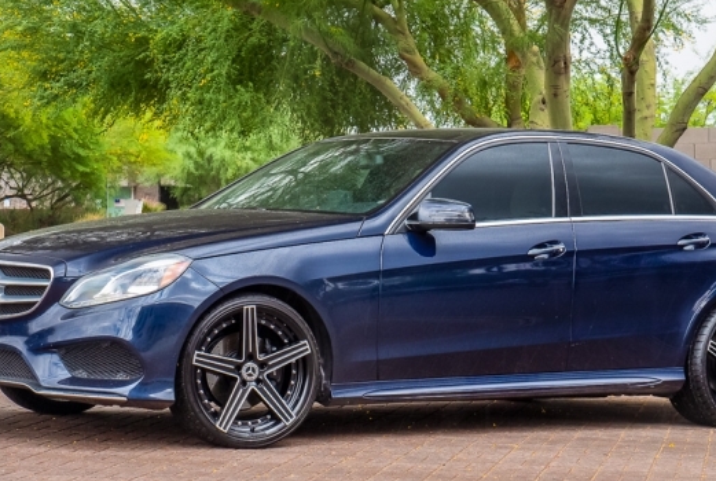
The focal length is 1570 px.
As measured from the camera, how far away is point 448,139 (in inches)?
351

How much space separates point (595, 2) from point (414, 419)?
30.9 ft

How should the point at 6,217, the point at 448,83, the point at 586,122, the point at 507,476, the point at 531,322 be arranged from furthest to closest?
the point at 6,217
the point at 586,122
the point at 448,83
the point at 531,322
the point at 507,476

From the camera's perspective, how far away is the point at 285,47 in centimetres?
1932

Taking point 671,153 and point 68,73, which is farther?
point 68,73

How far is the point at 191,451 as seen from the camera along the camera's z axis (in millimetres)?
7801

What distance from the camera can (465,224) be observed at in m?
8.22

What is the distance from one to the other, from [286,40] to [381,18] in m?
2.36

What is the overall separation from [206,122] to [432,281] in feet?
41.9

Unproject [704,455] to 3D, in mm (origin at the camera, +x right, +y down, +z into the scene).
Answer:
(1795, 1115, 8132)

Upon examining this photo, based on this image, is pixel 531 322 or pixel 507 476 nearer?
pixel 507 476

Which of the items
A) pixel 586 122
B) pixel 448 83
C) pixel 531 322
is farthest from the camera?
pixel 586 122

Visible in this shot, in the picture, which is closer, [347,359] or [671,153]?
[347,359]

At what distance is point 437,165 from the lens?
859 cm

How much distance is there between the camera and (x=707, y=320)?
9.20 metres

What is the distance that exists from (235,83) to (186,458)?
12.9 m

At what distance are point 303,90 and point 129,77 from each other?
311cm

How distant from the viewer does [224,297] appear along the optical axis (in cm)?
776

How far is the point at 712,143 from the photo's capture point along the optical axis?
19.8 metres

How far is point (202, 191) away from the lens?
60.1 metres

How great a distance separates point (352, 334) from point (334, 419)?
4.21 feet

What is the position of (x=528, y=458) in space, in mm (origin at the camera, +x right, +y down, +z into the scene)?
(858, 1096, 7908)

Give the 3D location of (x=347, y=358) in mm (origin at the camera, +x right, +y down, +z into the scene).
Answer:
(-56, 602, 8055)
